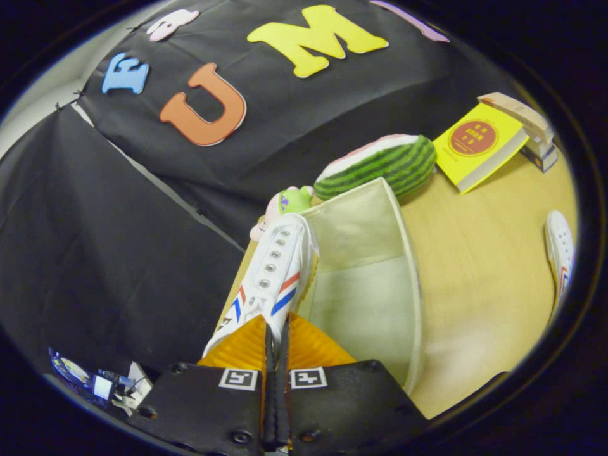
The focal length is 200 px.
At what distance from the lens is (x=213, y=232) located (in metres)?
0.881

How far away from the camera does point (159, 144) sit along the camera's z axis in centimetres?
61.8

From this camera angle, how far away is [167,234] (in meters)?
0.700

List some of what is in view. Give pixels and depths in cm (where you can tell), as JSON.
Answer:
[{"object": "white canvas shoe", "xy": [274, 269], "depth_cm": 15.6}, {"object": "yellow book", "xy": [474, 145]}, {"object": "watermelon-slice plush", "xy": [388, 161], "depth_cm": 35.0}, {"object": "open cream fabric storage box", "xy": [407, 266]}, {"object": "small green toy", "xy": [294, 199], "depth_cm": 47.7}, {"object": "wooden table", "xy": [483, 253]}]

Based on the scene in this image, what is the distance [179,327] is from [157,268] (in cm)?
29.5

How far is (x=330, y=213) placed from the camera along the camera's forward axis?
274 millimetres

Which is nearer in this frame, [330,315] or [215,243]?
[330,315]

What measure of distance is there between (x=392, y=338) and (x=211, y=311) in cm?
78.4

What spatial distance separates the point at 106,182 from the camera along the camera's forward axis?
0.514 m

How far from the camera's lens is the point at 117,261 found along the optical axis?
0.504 metres

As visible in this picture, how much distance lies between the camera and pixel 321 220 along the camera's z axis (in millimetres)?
287

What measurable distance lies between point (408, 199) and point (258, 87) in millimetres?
569

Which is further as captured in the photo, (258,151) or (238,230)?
(238,230)

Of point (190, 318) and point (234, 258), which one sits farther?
point (234, 258)

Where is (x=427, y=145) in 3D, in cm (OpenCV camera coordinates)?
(27.8, -20.3, 34.7)

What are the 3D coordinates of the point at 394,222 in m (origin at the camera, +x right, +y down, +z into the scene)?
(0.127, -0.009, 0.267)

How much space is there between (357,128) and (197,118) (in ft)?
1.813

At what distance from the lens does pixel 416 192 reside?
42.1cm
